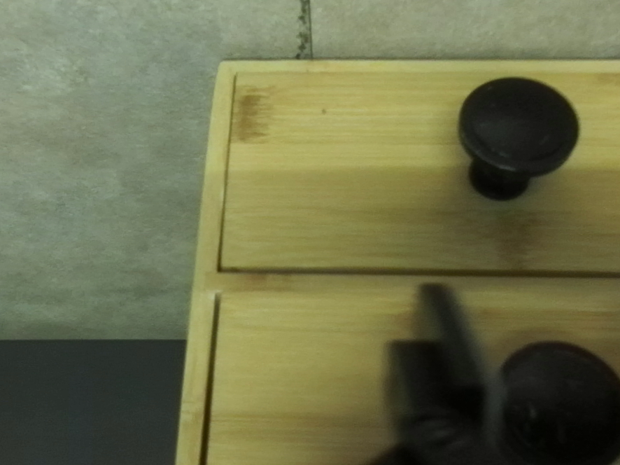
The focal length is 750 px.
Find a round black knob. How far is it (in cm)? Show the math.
Location: (519, 118)
Opposite edges: (464, 148), (577, 120)
Span in pixels = √((577 - 464)² + (148 - 120)²) = 116 px
Physical span ≈ 2.8 cm
Depth = focal length × physical span / span in pixels = 750 × 2.8 / 116 = 18.1 cm
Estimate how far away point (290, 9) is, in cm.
21.8
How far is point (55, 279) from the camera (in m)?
0.392
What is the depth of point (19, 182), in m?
0.312
